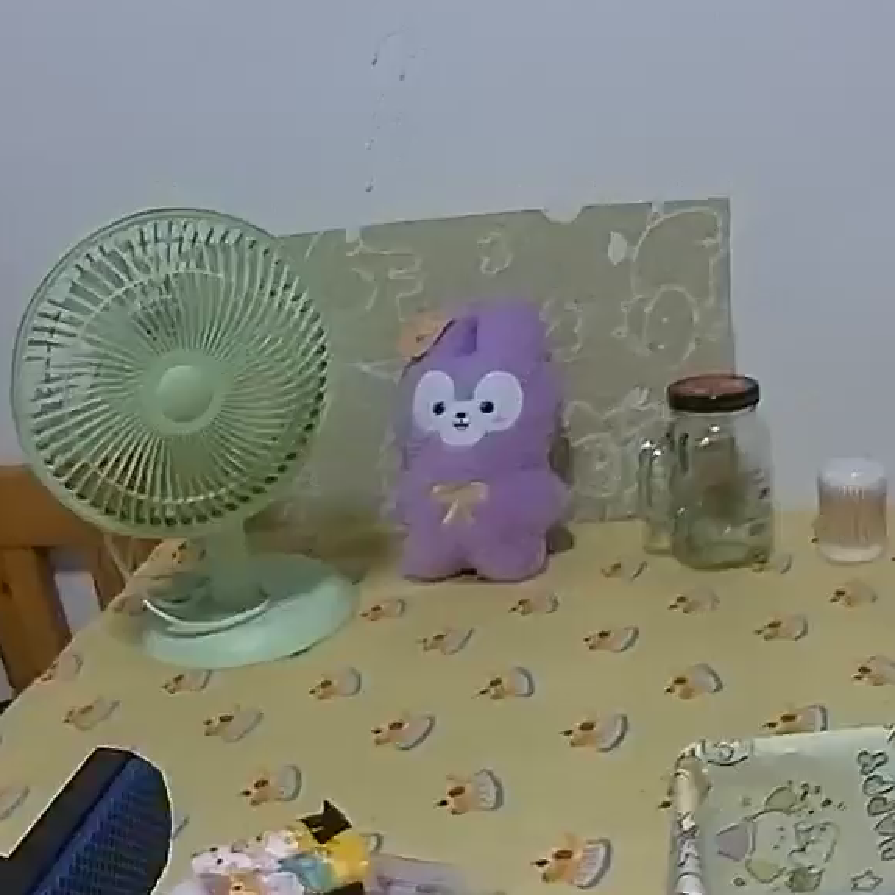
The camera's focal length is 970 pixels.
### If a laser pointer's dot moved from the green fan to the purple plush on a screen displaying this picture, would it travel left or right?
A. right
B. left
A

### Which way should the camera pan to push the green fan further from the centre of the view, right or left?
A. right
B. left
A

